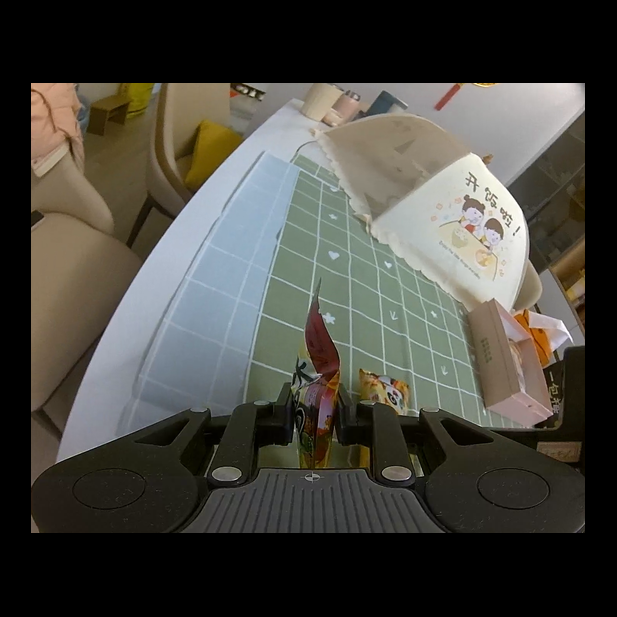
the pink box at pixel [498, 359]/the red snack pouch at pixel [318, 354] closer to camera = the red snack pouch
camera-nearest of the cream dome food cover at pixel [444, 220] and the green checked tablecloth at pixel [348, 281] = the green checked tablecloth
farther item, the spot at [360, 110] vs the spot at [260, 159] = the spot at [360, 110]
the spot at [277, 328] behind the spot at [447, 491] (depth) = 0.208 m
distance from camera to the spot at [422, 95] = 1.381 m
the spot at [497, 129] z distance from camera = 1.412 m
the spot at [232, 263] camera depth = 0.271 m
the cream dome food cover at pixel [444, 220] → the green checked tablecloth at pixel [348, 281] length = 0.267 m
